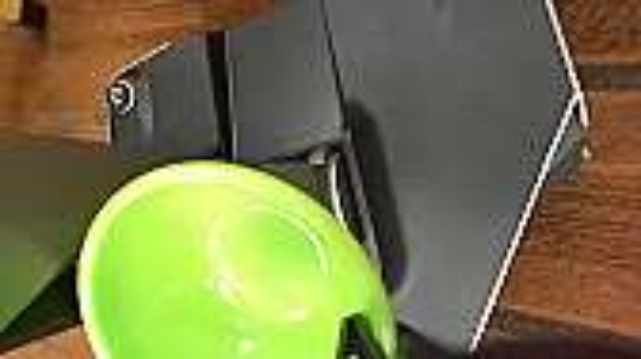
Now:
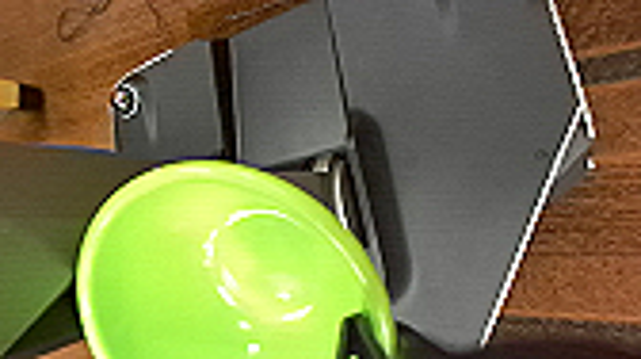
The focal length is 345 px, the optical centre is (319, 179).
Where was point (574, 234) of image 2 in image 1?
[567, 229]
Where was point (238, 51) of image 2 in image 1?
[234, 44]
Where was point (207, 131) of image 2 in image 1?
[204, 126]
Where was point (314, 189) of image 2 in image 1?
[312, 184]
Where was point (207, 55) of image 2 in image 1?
[203, 49]
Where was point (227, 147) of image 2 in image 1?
[223, 142]
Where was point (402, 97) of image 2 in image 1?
[398, 91]
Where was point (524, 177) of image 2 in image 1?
[518, 170]
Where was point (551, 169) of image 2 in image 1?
[543, 163]
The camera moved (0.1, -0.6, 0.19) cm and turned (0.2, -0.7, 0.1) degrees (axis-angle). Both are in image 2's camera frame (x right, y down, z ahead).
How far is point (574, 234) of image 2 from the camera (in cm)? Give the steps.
Match in image 1: (567, 229)
Lens distortion: small
With the camera's turn undone = (567, 229) rotated by (-0.2, 0.7, -0.1) degrees = (574, 230)
Shift in y = 230 - 234 = -4 px, too small to triangulate
Depth ≈ 53.0 cm
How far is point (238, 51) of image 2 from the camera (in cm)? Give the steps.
Match in image 1: (234, 44)
Lens distortion: small
With the camera's turn undone = (234, 44) rotated by (-0.2, 0.7, -0.1) degrees = (238, 46)
Shift in y = 46 - 51 = -5 px, too small to triangulate
Depth ≈ 55.1 cm
